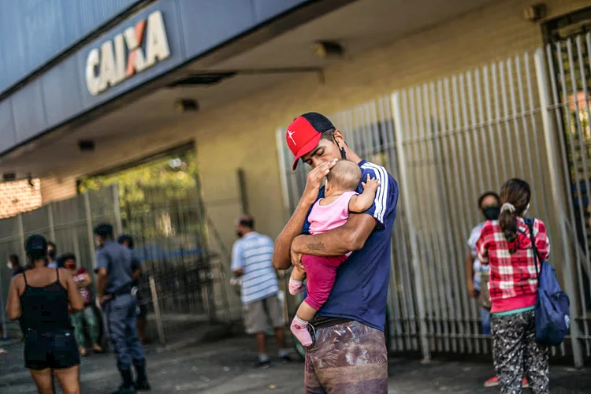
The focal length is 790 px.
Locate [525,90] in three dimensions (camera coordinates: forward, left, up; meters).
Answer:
(8.69, -2.53, 1.18)

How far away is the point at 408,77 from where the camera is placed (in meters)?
10.6

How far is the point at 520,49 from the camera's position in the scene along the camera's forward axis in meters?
8.96

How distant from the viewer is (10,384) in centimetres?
666

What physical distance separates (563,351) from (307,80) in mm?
6413

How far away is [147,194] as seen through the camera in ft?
43.2

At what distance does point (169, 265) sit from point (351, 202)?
34.0 ft

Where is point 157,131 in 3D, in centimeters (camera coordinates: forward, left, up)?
(1655, 289, 138)

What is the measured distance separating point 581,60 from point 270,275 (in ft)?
15.8

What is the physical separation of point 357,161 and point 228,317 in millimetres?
10620

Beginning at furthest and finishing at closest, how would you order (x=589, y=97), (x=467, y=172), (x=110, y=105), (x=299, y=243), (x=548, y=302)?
1. (x=110, y=105)
2. (x=467, y=172)
3. (x=589, y=97)
4. (x=548, y=302)
5. (x=299, y=243)

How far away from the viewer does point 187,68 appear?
10.7m

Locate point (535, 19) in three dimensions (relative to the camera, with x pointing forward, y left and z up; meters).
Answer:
(8.70, -2.65, 1.96)

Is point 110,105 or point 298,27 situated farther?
point 110,105

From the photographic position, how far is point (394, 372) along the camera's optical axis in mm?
8664

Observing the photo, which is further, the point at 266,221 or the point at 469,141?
the point at 266,221

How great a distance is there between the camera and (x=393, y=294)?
9477 mm

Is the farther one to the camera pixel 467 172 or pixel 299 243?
pixel 467 172

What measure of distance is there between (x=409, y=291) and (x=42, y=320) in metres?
4.41

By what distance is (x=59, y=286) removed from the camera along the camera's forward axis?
21.5ft

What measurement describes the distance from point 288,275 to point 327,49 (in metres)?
3.15

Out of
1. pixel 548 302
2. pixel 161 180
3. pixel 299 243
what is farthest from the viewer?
pixel 161 180

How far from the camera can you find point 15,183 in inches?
358
